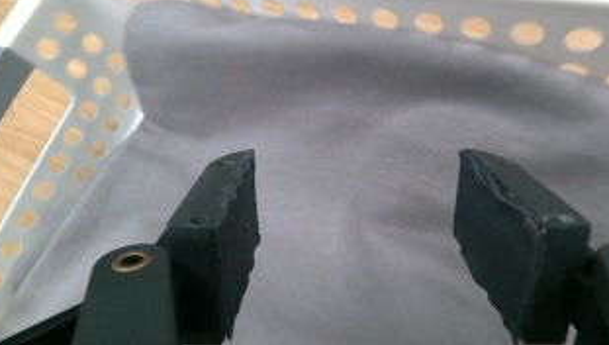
Which is nearer to us in this shot, the grey cloth at [369, 165] or point [488, 181]?
Answer:
point [488, 181]
distance point [296, 273] and point [275, 120]
(Unit: centimetres) Digits only.
Answer:
6.3
the depth at the basket at [55, 30], in centimetres? Digits only.
Answer:
18.9
distance camera point [132, 106]
(Unit: centimetres) Digits only.
Answer:
22.9
How far off is point [296, 273] from whoever took this picture, in centimetres? Digits only.
Answer:
17.1
Which has the lower depth value, point [394, 28] or point [275, 120]?
Answer:
point [394, 28]
For point [222, 165] and point [296, 104], whose distance to the camera is larger?
Answer:
point [296, 104]
